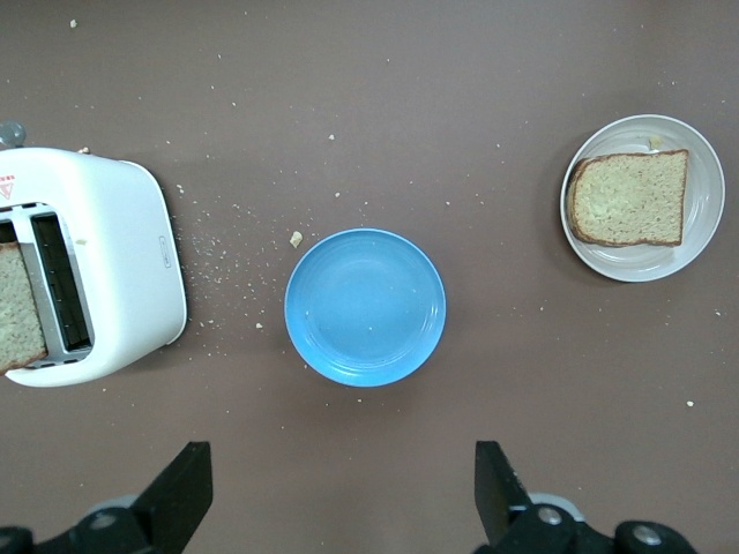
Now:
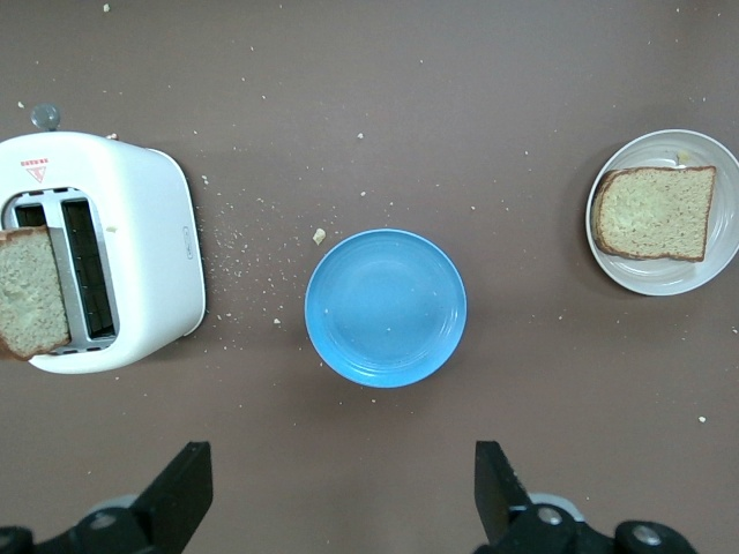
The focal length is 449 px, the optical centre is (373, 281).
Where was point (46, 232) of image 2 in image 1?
[17, 248]
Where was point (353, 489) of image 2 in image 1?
[345, 490]
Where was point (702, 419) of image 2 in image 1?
[690, 404]
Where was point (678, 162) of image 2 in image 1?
[650, 147]
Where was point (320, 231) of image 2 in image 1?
[297, 234]
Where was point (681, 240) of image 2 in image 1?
[658, 225]
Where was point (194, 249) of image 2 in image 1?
[172, 258]
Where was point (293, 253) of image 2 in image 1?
[272, 257]
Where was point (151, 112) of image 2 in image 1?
[124, 124]
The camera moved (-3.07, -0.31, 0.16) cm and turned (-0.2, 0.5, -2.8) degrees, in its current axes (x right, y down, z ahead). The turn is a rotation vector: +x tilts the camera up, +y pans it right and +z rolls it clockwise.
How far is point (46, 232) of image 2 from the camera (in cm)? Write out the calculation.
Same point in image 1: (17, 248)
Lens distortion: small
With the camera's turn undone = (17, 248) rotated by (0.2, -0.5, 2.8) degrees = (13, 229)
Parallax in x = 13 - 46 = -33 px
Pixels from centre = 13 - 373 = -360 px
Depth = (focal length * move right - pixels from centre * move ahead) / parallax = (449 * (-3.07) - (-360) * 0.16) / (-33) = (-1378.43 - (-57.6)) / (-33) = -1320.83 / (-33) = 40.0 cm
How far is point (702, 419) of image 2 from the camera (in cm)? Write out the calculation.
Same point in image 1: (690, 404)
Lens distortion: small
With the camera's turn undone = (690, 404) rotated by (0.2, -0.5, 2.8) degrees = (678, 417)
Parallax in x = 678 - 702 = -24 px
Pixels from centre = 678 - 373 = 305 px
Depth = (focal length * move right - pixels from centre * move ahead) / parallax = (449 * (-3.07) - 305 * 0.16) / (-24) = (-1378.43 - 48.8) / (-24) = -1427.23 / (-24) = 59.5 cm
